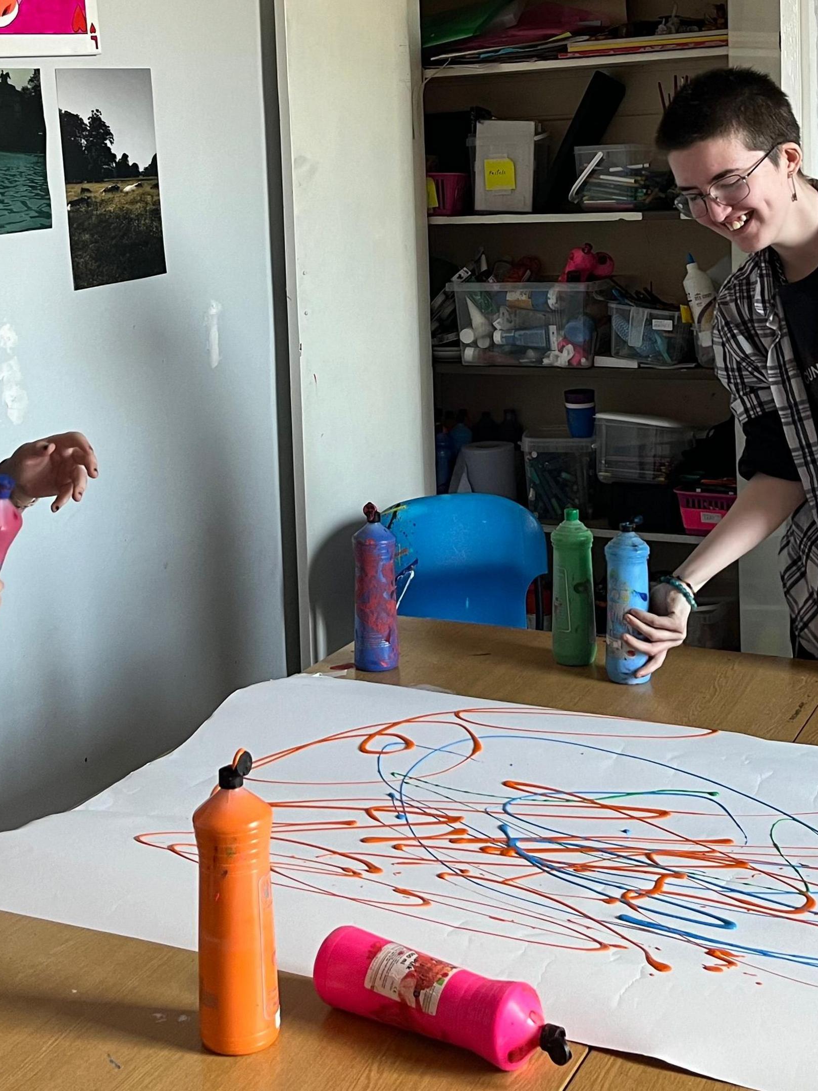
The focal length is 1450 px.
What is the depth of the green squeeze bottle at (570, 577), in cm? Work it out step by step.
Edges: (572, 507), (573, 666)
Actual size ≈ 23.6 cm
Size in the image = √((573 − 572)² + (666 − 507)²) = 159 px
Distance = focal length × actual size / size in the image = 1450 × 23.6 / 159 = 215.2 cm
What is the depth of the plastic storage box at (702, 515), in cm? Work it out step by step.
Edges: (676, 497), (736, 497)
Actual size ≈ 14.2 cm
Size in the image = 736 − 676 = 60 px
Distance = focal length × actual size / size in the image = 1450 × 14.2 / 60 = 343.2 cm
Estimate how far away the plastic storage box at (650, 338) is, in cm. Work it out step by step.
Edges: (610, 331), (692, 342)
Actual size ≈ 19.5 cm
Size in the image = √((692 − 610)² + (342 − 331)²) = 83 px
Distance = focal length × actual size / size in the image = 1450 × 19.5 / 83 = 340.7 cm
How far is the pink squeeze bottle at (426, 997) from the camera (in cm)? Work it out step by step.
Edges: (314, 961), (567, 1045)
Actual size ≈ 21.8 cm
Size in the image = √((567 − 314)² + (1045 − 961)²) = 267 px
Distance = focal length × actual size / size in the image = 1450 × 21.8 / 267 = 118.4 cm
